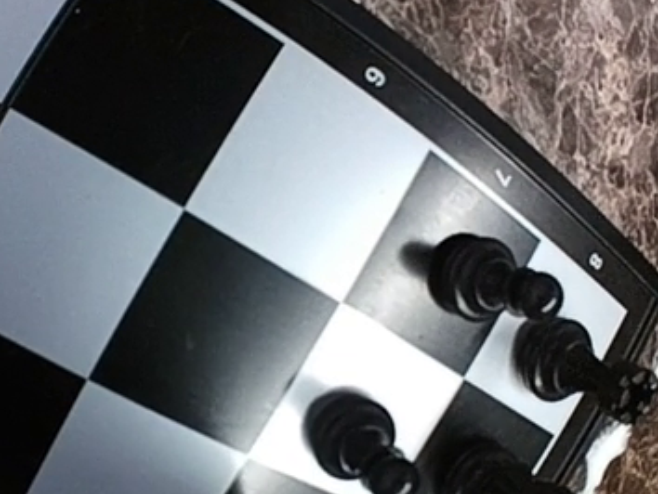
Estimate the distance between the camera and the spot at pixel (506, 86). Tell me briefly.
0.136 m or so.
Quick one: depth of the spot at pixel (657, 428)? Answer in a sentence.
It's about 0.172 m away.
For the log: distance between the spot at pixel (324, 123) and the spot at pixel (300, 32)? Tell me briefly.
roughly 0.016 m
